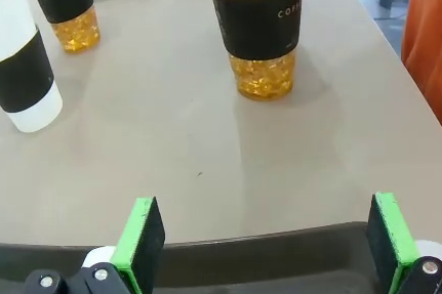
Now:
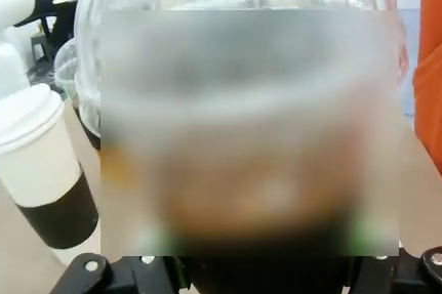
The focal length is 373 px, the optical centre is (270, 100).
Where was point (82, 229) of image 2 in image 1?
[38, 88]
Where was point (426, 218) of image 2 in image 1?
[366, 63]
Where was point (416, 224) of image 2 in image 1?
[356, 67]
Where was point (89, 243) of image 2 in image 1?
[45, 102]
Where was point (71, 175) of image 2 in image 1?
[26, 31]
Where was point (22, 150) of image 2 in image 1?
out of view
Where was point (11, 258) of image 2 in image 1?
out of view
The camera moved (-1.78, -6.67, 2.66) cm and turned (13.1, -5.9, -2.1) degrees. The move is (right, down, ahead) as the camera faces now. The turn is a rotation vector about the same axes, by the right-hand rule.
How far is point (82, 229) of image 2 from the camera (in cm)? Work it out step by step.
In image 1: (38, 88)
Lens distortion: too large to triangulate
Depth ~ 29.8 cm
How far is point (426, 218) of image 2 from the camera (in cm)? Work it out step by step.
In image 1: (366, 63)
Lens distortion: too large to triangulate
Depth ~ 33.4 cm
